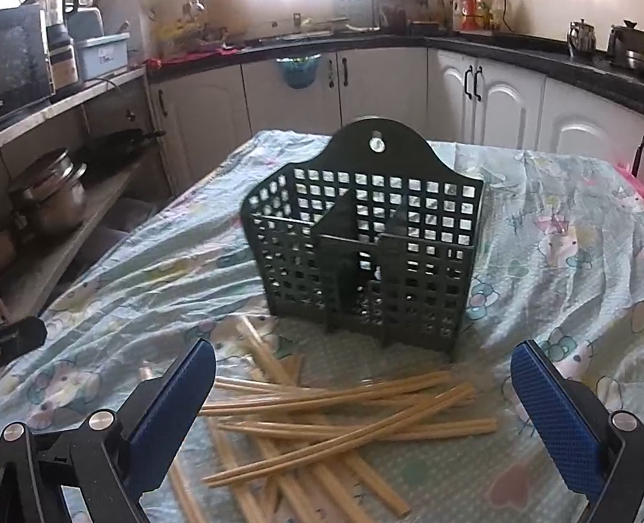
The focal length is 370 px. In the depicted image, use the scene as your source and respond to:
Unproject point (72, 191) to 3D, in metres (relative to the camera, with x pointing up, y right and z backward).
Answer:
(0.178, -0.690, -0.814)

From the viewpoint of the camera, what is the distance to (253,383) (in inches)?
10.21

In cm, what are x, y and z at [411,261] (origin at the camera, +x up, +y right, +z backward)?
(0.0, 5.8, -23.2)

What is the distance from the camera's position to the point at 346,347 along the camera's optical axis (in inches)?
11.63

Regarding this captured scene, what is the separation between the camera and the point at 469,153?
1.885ft

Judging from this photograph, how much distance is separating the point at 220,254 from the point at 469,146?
47.7cm

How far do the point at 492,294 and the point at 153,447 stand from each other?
315mm

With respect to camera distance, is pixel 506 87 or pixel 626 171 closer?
pixel 626 171

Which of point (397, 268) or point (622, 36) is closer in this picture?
point (397, 268)

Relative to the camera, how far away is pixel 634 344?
0.23 m

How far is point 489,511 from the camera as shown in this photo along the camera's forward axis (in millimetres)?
165

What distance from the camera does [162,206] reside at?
1.35 meters

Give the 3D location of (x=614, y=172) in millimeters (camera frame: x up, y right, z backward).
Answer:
(154, 511, -476)

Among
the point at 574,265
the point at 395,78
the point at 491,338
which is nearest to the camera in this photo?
the point at 491,338

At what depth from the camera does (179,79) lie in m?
1.34

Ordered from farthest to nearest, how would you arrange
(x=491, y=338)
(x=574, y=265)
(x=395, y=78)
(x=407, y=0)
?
1. (x=407, y=0)
2. (x=395, y=78)
3. (x=574, y=265)
4. (x=491, y=338)

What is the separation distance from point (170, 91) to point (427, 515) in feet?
5.42

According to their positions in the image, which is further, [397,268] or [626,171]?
[626,171]

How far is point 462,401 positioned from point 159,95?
1.62m

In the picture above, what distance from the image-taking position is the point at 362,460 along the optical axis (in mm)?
209

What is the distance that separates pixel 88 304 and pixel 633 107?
93.3 centimetres

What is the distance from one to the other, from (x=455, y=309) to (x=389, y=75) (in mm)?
1470

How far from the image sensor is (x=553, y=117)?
2.368ft
